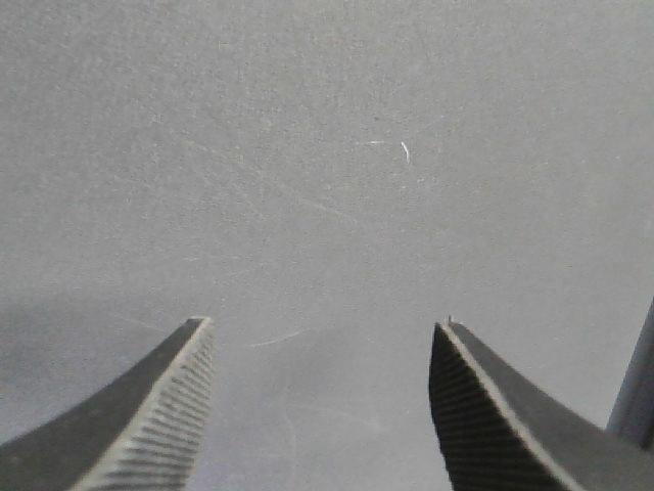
(1) please estimate depth for the flat scratched grey panel located at column 327, row 153
(in mm)
Solution: 166
